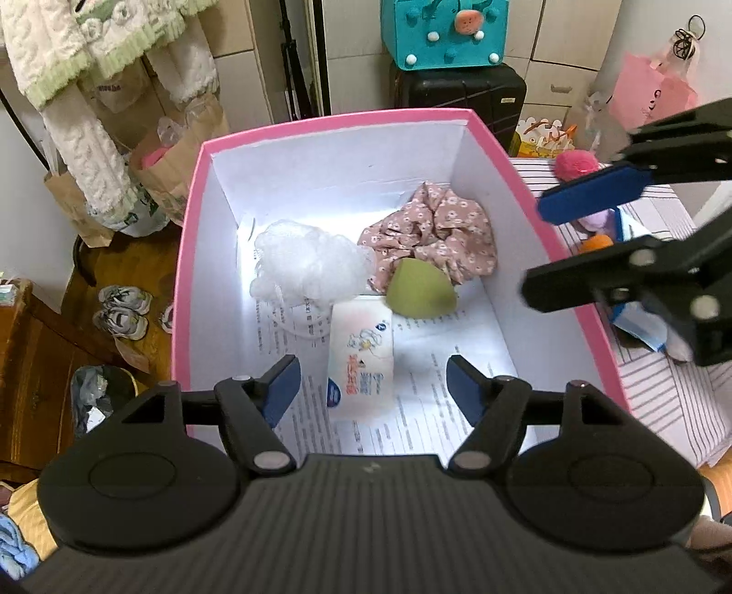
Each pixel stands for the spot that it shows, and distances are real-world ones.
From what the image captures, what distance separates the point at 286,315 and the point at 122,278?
1146 mm

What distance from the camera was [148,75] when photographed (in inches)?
29.75

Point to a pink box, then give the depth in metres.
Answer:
(195, 220), 0.184 metres

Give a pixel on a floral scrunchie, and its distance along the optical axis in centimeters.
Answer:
(439, 229), 25.5 centimeters

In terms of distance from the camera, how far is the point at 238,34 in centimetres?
75.3

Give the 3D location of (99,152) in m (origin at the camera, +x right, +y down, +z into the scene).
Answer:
(-0.534, -0.257, 0.480)

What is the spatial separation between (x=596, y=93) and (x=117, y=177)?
152.1cm

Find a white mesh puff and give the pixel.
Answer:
(307,263)

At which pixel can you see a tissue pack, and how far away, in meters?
(362, 357), 0.223 meters

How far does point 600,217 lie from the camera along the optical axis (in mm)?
283

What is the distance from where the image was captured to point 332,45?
0.763m

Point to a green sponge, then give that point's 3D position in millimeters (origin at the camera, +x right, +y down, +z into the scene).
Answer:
(421, 290), at (34, 5, 226)

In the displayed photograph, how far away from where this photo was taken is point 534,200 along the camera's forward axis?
0.603 ft

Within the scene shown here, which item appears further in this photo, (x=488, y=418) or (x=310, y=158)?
(x=310, y=158)

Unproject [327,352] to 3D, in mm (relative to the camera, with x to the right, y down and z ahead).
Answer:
(-31, 51, 248)

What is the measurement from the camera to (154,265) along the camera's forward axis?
1052mm

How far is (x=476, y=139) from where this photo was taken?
0.230 metres

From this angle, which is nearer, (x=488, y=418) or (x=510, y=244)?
(x=488, y=418)

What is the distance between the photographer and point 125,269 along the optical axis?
3.432 ft

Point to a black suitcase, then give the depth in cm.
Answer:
[462, 96], 74.2 cm

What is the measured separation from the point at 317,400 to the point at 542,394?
17.0cm

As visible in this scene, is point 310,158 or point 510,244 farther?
point 310,158

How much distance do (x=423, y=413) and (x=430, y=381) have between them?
24mm
